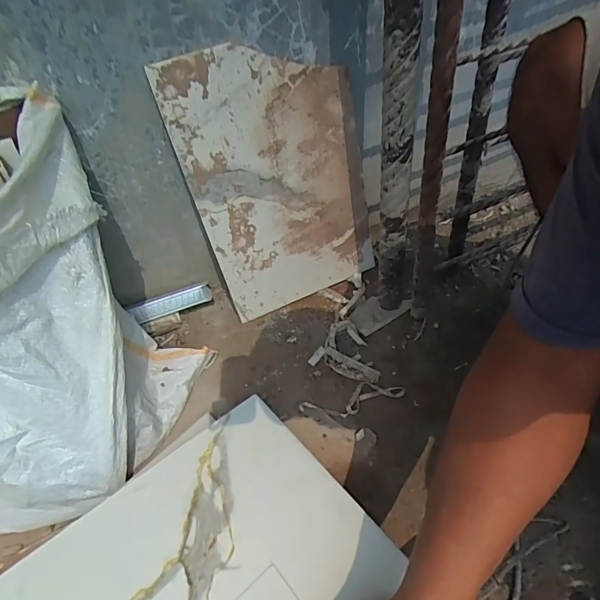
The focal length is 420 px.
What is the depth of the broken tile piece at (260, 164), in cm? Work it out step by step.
Endpoints: (230, 42), (321, 290)
True span ≈ 39.7 cm
Span in the image = sqrt((321 - 230)^2 + (290 - 42)^2) = 264 px
Depth = focal length * true span / span in the image = 420 * 39.7 / 264 = 63.2 cm
